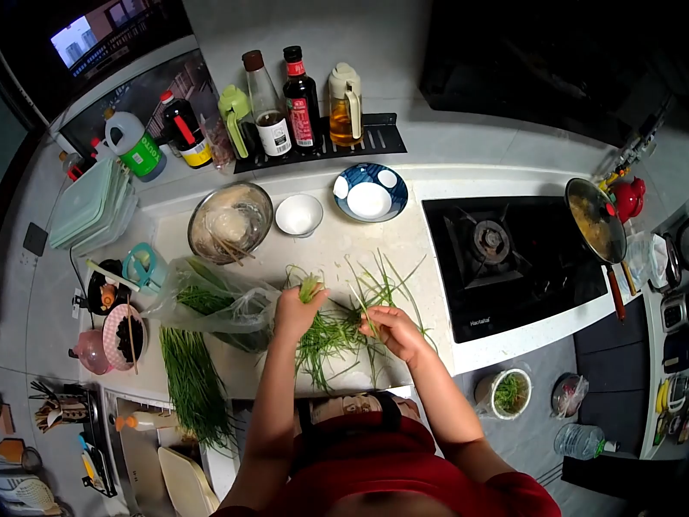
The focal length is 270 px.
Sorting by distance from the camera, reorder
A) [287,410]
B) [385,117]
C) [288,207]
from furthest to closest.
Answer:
[288,207]
[385,117]
[287,410]

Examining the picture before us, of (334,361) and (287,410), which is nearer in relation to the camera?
(287,410)

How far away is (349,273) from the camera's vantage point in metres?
0.70

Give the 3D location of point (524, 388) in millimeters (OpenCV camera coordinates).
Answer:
(989, 693, 1065)

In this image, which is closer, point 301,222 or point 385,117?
point 385,117

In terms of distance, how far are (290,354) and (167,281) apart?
1.244 feet

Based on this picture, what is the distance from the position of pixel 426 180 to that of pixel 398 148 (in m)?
0.26

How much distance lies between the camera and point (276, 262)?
719 mm

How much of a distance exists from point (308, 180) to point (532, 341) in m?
0.85

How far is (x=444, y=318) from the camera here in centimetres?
65.3

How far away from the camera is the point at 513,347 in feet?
2.03

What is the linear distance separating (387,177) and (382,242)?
0.627 ft

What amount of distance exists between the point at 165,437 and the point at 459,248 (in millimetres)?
1226

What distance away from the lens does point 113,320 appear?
22.60 inches

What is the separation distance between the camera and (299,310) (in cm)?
42.1

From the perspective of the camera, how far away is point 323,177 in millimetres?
761

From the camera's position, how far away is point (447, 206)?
0.76 m

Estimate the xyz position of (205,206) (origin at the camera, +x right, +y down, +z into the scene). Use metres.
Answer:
(-0.425, -0.161, 0.723)

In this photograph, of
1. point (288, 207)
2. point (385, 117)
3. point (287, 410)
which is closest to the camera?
point (287, 410)

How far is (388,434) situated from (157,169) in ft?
3.15

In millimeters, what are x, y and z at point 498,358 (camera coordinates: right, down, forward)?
(432, 273, 609)

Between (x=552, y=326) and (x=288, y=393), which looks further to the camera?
(x=552, y=326)

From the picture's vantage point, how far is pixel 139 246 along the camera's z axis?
669 mm
